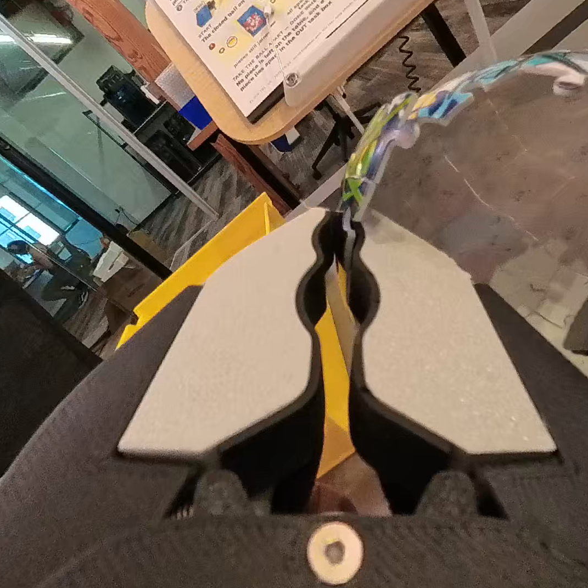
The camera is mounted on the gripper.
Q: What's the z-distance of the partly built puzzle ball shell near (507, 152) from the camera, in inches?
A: about 5.0 in
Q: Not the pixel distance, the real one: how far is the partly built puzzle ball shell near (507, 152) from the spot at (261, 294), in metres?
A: about 0.091 m
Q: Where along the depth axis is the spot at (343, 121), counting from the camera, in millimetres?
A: about 2698 mm
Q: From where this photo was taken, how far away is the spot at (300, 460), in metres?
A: about 0.080 m
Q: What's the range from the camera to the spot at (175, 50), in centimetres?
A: about 41.8 cm
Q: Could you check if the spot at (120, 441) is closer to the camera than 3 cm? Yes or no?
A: no
